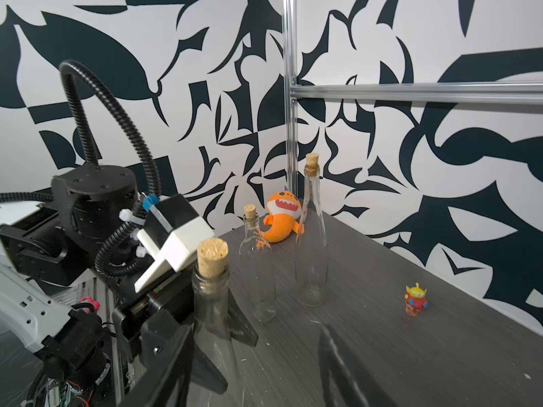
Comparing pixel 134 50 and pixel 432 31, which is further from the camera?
pixel 134 50

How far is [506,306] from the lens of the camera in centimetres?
51.2

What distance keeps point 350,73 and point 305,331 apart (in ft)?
2.015

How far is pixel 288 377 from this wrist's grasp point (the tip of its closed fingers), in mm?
418

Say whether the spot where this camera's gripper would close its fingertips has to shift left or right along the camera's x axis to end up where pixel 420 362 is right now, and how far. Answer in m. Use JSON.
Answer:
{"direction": "right", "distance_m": 0.280}

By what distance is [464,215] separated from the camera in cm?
52.7

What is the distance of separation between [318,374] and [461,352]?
0.275 meters

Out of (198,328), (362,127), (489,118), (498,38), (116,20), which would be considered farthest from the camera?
(362,127)

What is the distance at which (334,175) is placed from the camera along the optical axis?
2.627 feet

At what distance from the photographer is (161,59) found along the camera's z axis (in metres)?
0.575

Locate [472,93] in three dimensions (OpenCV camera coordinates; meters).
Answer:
(0.364, -0.186, 0.436)

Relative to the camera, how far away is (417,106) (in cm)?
53.3

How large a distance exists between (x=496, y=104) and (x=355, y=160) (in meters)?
0.318

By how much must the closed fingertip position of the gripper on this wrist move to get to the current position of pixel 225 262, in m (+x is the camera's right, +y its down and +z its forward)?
(-0.029, -0.013, 0.064)

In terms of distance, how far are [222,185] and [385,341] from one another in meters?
0.626

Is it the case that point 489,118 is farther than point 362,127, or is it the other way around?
point 362,127

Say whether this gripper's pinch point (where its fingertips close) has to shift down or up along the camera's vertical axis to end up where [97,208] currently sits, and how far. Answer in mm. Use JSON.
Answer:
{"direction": "up", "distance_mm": 47}

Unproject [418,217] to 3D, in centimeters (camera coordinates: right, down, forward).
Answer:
(37.7, 3.5, 60.8)

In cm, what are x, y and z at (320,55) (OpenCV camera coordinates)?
(14.2, -40.5, 67.9)

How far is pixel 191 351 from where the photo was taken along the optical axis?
0.090 m

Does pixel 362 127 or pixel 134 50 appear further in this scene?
pixel 362 127

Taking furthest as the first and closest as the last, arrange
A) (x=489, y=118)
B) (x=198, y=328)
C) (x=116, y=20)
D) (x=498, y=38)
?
(x=116, y=20) → (x=489, y=118) → (x=498, y=38) → (x=198, y=328)

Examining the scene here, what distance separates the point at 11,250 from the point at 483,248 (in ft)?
2.574

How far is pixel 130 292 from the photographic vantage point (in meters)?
0.198

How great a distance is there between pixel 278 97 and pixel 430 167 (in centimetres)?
51.8

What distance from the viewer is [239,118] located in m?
0.766

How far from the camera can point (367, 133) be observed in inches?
25.65
